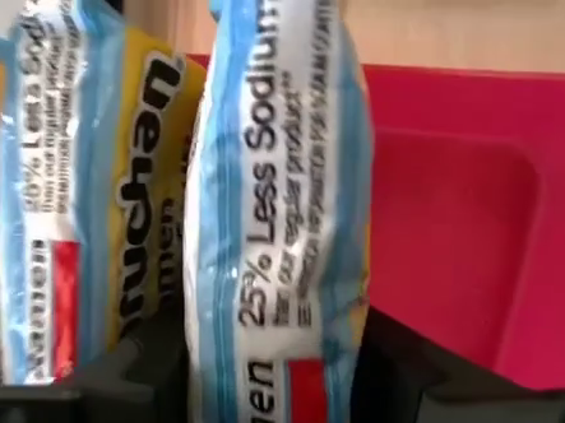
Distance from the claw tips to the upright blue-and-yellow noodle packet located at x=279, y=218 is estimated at 2.1 inches.
